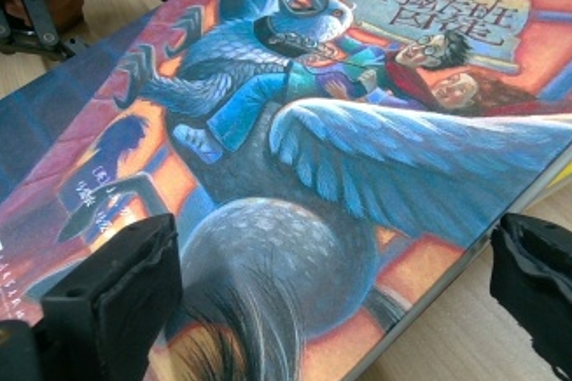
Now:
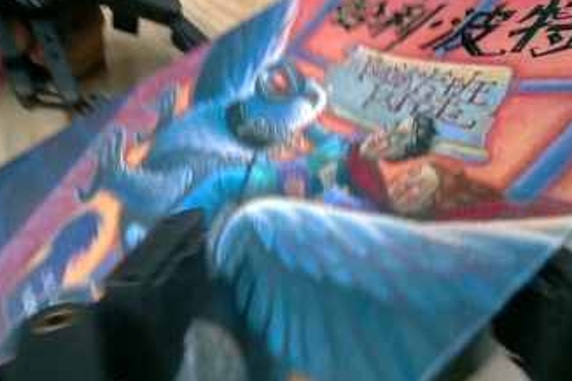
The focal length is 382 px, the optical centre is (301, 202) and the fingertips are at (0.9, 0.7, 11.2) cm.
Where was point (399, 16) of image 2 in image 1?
out of view
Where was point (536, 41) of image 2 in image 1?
out of view
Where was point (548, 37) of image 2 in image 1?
out of view
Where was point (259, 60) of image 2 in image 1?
out of view
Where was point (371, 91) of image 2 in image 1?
[397, 9]
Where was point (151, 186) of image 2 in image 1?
[190, 91]
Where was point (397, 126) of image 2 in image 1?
[429, 40]
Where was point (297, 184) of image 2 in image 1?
[339, 86]
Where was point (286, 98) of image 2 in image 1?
[311, 13]
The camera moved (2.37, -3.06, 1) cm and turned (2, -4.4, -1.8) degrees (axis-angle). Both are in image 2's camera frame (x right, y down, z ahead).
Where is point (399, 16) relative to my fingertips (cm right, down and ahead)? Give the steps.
Same point in image 1: out of view, so can't triangulate
Estimated depth ≈ 15.5 cm
Right of the camera = (x − centre x) × depth / focal length = (399 − 301) × 15.5 / 382 = 4.0 cm
Down from the camera = (y − centre y) × depth / focal length = (16 − 202) × 15.5 / 382 = -7.5 cm
Offset = (right, down, depth) − fingertips = (4.0, -7.5, 15.5) − (0.9, 0.7, 11.2) = (3.1, -8.2, 4.3) cm
If I closed now, would that point be between the fingertips? no
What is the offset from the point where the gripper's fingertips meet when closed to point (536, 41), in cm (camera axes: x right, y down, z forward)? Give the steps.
Same point in image 1: out of view, so can't triangulate
Estimated depth ≈ 10.4 cm
Right of the camera ≈ 6.5 cm
Down from the camera ≈ -4.5 cm
Offset = (right, down, depth) − fingertips = (6.5, -4.5, 10.4) − (0.9, 0.7, 11.2) = (5.6, -5.2, -0.8) cm
If I closed now, would that point be between the fingertips? no
